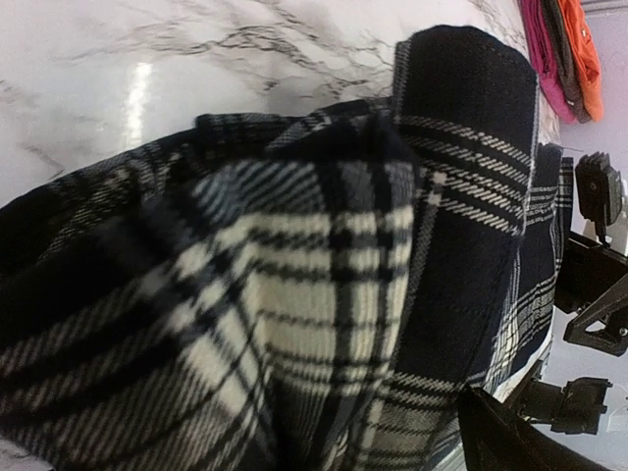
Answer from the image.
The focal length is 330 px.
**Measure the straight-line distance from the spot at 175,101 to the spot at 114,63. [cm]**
2.6 cm

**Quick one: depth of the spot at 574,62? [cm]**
32.6 cm

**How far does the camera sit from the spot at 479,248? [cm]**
7.9 cm

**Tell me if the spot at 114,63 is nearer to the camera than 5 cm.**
no

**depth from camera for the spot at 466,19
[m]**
0.231 m

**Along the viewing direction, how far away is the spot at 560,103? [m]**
0.420 m

